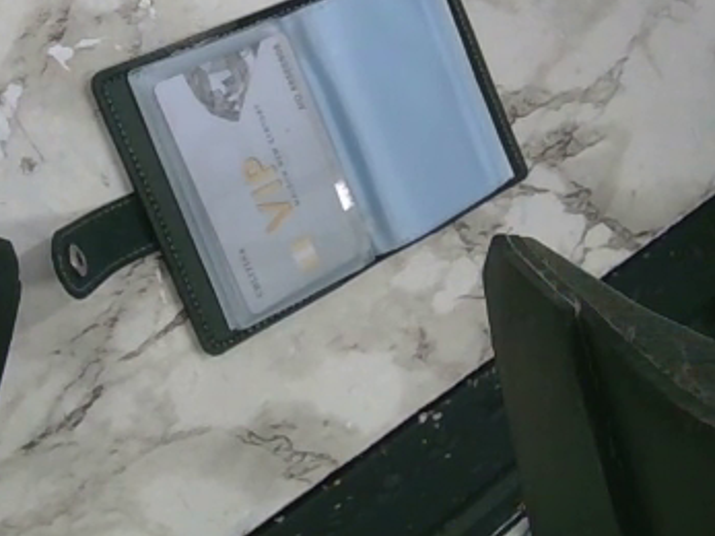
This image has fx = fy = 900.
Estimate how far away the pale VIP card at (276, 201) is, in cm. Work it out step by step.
Physical size ≈ 8.5 cm
Edges: (217, 58), (310, 281)
Size in the image = √((310 - 217)² + (281 - 58)²) = 242 px
Depth = focal length × physical size / size in the image = 900 × 8.5 / 242 = 31.6 cm
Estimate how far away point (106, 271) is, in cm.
29.0
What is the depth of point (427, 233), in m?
0.345
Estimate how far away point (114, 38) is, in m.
0.303
